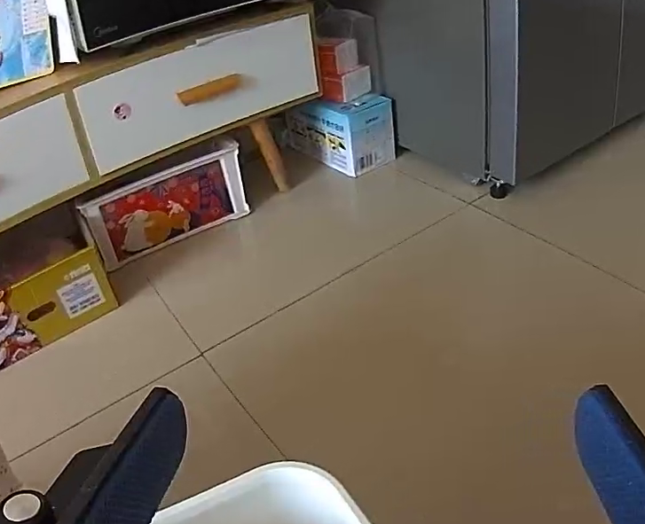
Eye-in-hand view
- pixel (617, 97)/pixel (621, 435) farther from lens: pixel (617, 97)
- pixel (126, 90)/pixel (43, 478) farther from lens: pixel (126, 90)
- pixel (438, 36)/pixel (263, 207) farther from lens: pixel (263, 207)
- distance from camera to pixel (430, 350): 76.4cm
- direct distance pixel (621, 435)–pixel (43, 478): 77.8cm
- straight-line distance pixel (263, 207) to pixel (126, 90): 40.1cm
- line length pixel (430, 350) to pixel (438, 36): 60.3cm
